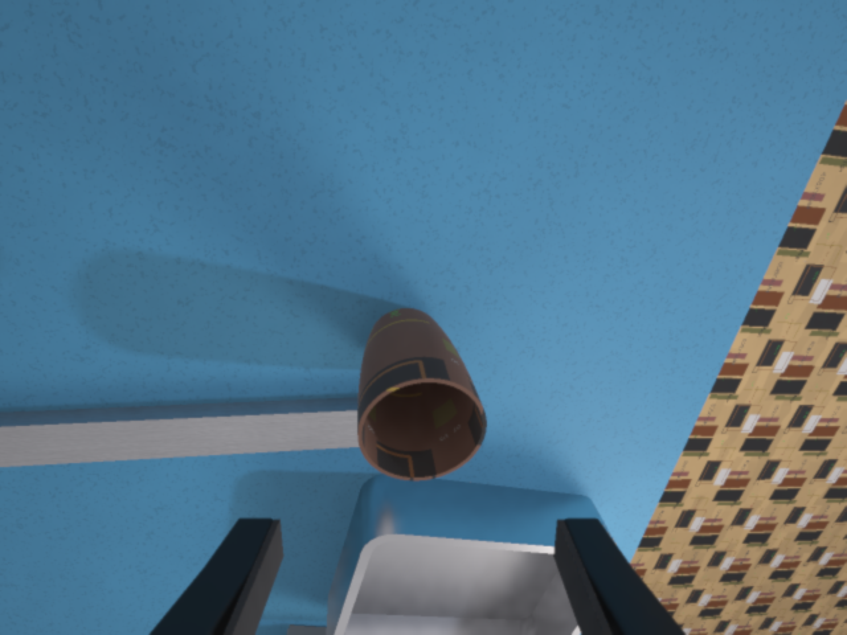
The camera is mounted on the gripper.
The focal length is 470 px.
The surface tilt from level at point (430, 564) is 0 deg.
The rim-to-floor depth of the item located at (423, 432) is 6.3 cm.
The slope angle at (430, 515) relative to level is 90 deg.
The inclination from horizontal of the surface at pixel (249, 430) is 0 deg.
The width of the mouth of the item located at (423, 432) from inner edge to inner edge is 4.3 cm.
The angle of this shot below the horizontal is 62 deg.
